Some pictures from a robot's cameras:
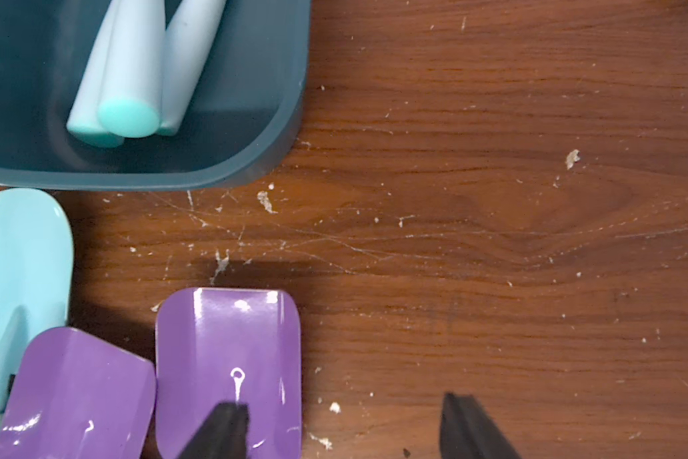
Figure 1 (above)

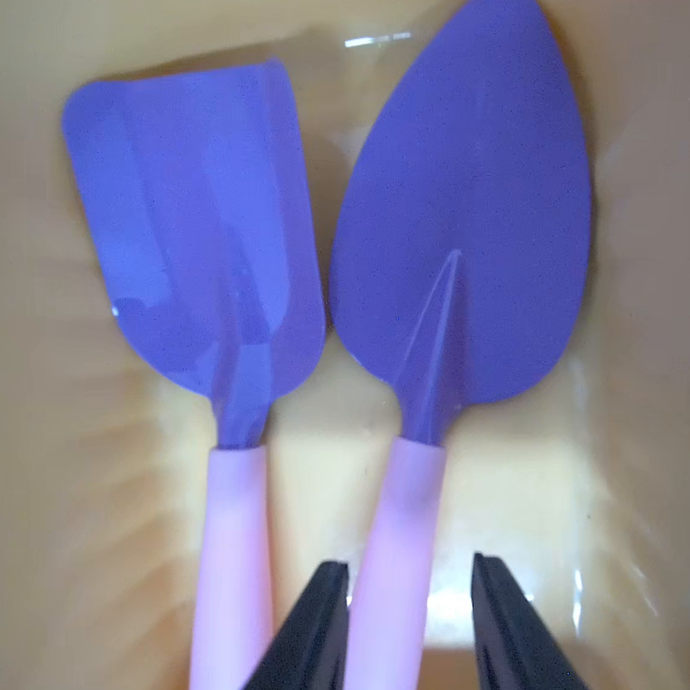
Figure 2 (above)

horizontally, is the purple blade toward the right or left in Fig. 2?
Right.
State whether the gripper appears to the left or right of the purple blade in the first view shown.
Right.
